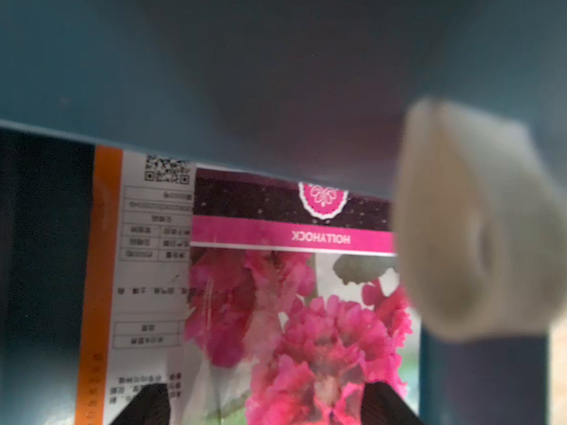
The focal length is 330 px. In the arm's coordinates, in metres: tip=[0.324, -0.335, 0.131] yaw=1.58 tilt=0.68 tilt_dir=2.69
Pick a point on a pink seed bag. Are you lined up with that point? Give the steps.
Pink seed bag: at (297, 357)
Where the gripper would land if lowered vertically: (228, 362)
Error right in the picture ~ 0.029 m
Error up in the picture ~ 0.000 m
Picture right, in the arm's axes = (cos(yaw), sin(yaw)) = (cos(1.58), sin(1.58)) = (-0.009, 1.000)
Picture up, in the arm's axes = (-sin(yaw), cos(yaw)) = (-1.000, -0.009)
Move = error right * picture right + error up * picture up = 0.029 * (-0.009, 1.000) + 0.000 * (-1.000, -0.009) = (0.000, 0.029) m
Target = tip + move = (0.324, -0.335) + (0.000, 0.029) = (0.324, -0.306) m
Length of the move = sqrt(0.000**2 + 0.029**2) = 0.029 m
Lined up (within 0.02 m)? 0.029 >= 0.02, so no
